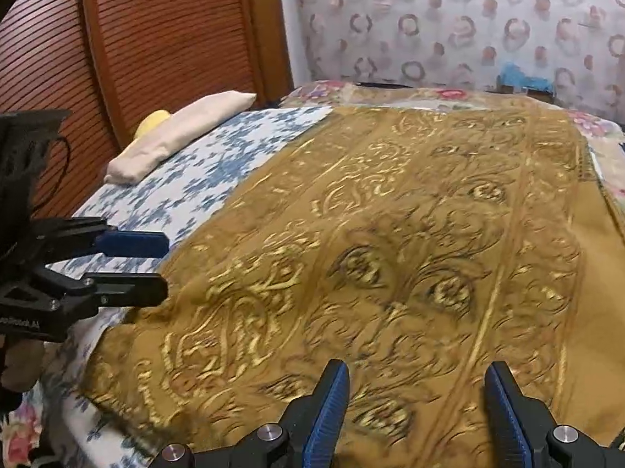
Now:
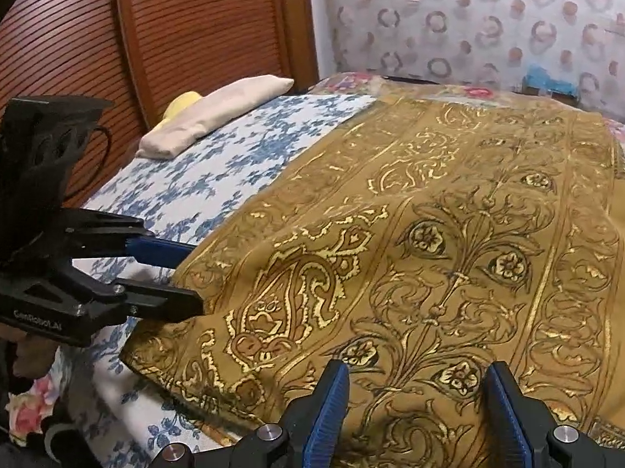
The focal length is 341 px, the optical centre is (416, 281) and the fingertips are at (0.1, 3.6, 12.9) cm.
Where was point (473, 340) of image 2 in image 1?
[405, 379]
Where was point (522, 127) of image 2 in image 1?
[480, 130]
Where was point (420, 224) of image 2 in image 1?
[353, 252]
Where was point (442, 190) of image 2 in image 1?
[379, 211]
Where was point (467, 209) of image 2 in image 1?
[404, 231]
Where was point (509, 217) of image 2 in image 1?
[451, 237]
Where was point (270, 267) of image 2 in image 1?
[207, 302]
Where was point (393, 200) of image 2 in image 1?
[328, 225]
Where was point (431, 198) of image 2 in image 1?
[367, 220]
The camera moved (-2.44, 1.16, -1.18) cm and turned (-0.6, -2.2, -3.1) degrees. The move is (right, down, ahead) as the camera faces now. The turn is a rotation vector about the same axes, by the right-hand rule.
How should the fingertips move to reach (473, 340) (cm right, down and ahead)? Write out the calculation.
In image 1: (405, 379)
Lens distortion: small
Corrected for the turn = (405, 379) rotated by (0.6, 2.2, 3.1) degrees = (413, 375)
Disparity in x = 413 - 473 = -60 px
Pixels from centre = 413 - 416 = -3 px
Depth = (focal length * move right - pixels from centre * move ahead) / disparity = (341 * (-2.44) - (-3) * (-1.18)) / (-60) = (-832.04 - 3.54) / (-60) = -835.58 / (-60) = 13.9 cm
Right of the camera = (x - centre x) * depth / focal length = (473 - 416) * 13.9 / 341 = 2.3 cm
Down from the camera = (y - centre y) * depth / focal length = (340 - 281) * 13.9 / 341 = 2.4 cm
From the fingertips = (right, down, depth) - fingertips = (2.3, 2.4, 13.9) - (0.1, 3.6, 12.9) = (2.2, -1.2, 1.0) cm
Between the fingers? maybe
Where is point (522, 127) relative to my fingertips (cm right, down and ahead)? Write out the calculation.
In image 1: (480, 130)
Lens distortion: too large to triangulate
Estimated depth ≈ 28.1 cm
Right of the camera ≈ 9.8 cm
Down from the camera ≈ -14.3 cm
From the fingertips = (right, down, depth) - fingertips = (9.8, -14.3, 28.1) - (0.1, 3.6, 12.9) = (9.7, -17.9, 15.2) cm
Between the fingers? no
